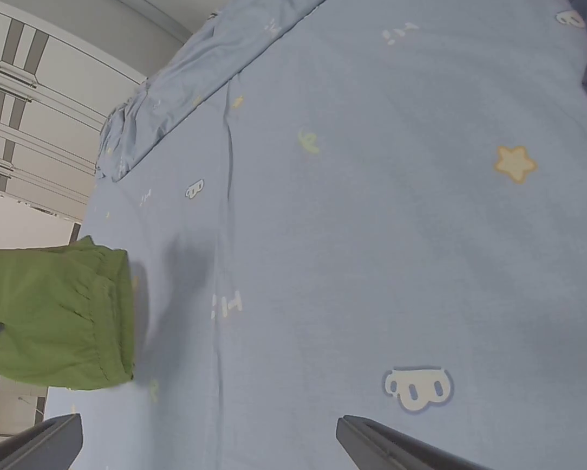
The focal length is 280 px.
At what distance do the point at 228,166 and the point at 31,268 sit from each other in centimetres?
33.4

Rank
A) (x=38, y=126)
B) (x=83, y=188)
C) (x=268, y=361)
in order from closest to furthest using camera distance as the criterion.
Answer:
1. (x=268, y=361)
2. (x=38, y=126)
3. (x=83, y=188)

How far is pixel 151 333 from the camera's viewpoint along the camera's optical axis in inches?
15.96

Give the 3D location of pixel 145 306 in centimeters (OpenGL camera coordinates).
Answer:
(-26.4, -12.7, -44.6)

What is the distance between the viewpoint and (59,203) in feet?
5.541

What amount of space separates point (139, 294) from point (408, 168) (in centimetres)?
48.3

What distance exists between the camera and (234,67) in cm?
58.3

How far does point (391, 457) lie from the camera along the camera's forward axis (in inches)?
2.54

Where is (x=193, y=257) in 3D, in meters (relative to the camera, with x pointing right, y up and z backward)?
(-0.153, -0.032, -0.415)

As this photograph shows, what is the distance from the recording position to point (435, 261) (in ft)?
0.758

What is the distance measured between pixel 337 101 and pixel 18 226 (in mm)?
3631

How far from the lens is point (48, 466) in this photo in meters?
0.040

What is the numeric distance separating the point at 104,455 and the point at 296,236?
1.790ft

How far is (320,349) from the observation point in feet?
0.825

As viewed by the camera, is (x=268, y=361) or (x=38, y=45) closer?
(x=268, y=361)

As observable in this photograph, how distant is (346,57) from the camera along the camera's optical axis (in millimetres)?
390

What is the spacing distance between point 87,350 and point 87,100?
1.345 m

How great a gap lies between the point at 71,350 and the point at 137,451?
20.8cm

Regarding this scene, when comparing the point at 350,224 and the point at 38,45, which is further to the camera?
the point at 38,45

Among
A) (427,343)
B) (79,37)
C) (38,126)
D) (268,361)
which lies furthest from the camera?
(38,126)

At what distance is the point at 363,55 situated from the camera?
0.372 metres

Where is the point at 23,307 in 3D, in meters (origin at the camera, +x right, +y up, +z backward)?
(-0.332, -0.081, -0.233)

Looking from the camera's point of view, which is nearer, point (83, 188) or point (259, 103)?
point (259, 103)
